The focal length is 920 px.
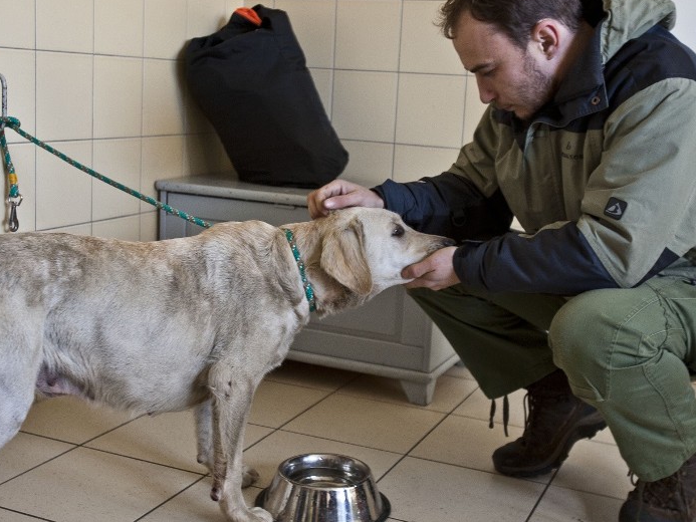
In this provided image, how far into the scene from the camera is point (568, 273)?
6.78 feet

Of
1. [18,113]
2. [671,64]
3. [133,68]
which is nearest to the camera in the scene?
[671,64]

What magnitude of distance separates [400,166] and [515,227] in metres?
0.52

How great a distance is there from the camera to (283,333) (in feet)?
7.15

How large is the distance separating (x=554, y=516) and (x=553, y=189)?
829 mm

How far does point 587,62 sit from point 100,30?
1.66 m

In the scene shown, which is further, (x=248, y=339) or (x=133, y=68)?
(x=133, y=68)

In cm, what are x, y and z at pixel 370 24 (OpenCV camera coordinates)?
(9, -93, 363)

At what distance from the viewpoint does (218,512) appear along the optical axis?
2.27 metres

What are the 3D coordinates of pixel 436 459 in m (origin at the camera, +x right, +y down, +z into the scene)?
(0.26, 0.58, 2.69)

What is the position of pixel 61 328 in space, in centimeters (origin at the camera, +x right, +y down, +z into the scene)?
(-60, 14, 193)

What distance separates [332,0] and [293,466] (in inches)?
80.8

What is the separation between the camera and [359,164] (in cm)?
374

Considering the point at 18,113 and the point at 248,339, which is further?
the point at 18,113

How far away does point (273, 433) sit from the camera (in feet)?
9.25

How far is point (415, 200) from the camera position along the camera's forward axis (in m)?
2.59

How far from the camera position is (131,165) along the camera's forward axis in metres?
3.26

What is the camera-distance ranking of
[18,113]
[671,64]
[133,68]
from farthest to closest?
1. [133,68]
2. [18,113]
3. [671,64]

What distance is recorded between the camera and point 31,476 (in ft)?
7.92

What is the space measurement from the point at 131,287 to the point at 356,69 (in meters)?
1.93

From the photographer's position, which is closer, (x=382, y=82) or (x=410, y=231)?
(x=410, y=231)

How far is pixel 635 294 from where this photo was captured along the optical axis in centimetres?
209

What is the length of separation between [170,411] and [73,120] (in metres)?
1.21
